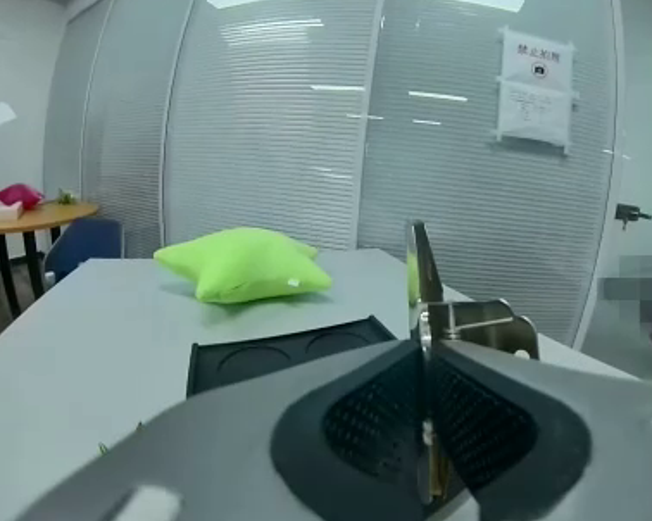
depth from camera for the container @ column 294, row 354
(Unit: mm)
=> approx. 331 millimetres
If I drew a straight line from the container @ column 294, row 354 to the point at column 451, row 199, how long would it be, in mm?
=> approx. 819 millimetres
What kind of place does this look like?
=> An office or meeting room with glass partitions
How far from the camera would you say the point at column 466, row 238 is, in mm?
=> approx. 901 millimetres
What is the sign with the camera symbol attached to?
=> The glass partition
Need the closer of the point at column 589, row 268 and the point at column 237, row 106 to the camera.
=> the point at column 589, row 268
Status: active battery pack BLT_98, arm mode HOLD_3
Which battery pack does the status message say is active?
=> BLT_98
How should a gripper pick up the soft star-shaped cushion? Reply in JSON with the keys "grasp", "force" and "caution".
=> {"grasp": "pinch one of the padded points or a fold of fabric", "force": "gentle to moderate", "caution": "it will squash and change shape, so check the hold before lifting"}
